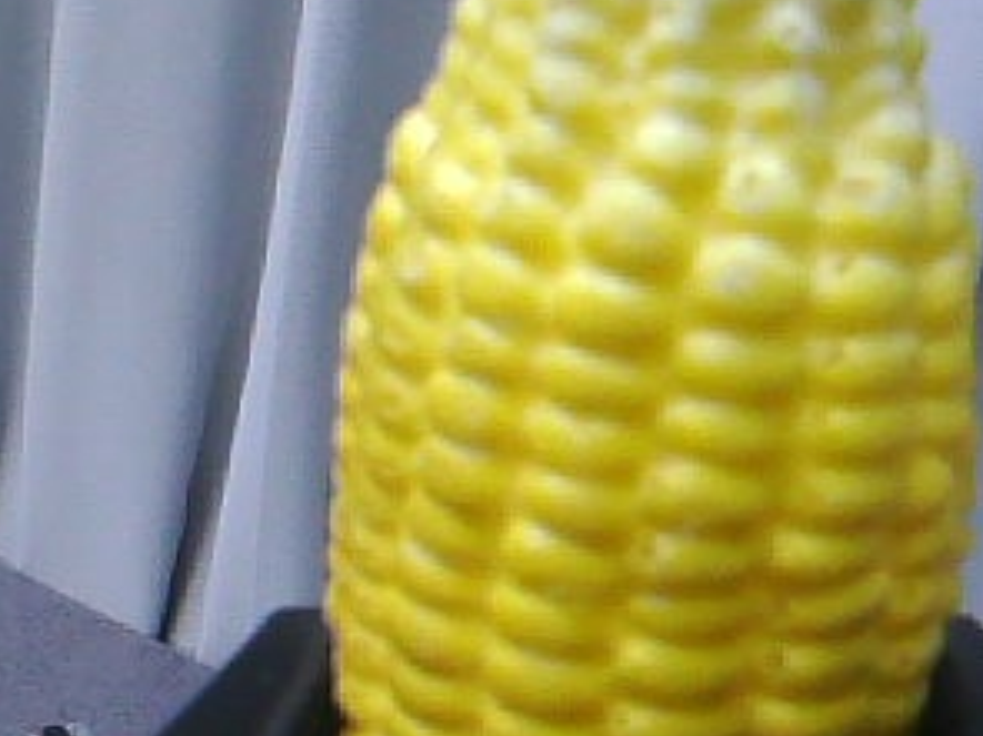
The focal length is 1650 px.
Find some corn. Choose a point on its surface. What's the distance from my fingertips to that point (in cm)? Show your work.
Where the fingertips would meet: pixel (640, 721), depth ≈ 12.0 cm
Corn: pixel (654, 447), depth ≈ 9.2 cm
Forward = object depth - fingertip depth = 9.2 - 12.0 = -2.8 cm
Right of the fingertips ≈ 0.1 cm
Down from the fingertips ≈ -2.2 cm
Distance = √(forward² + right² + down²) = √((-2.8)² + 0.1² + (-2.2)²) = 3.6 cm
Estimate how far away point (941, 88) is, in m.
0.59
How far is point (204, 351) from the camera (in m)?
0.80
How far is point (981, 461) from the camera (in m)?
0.67
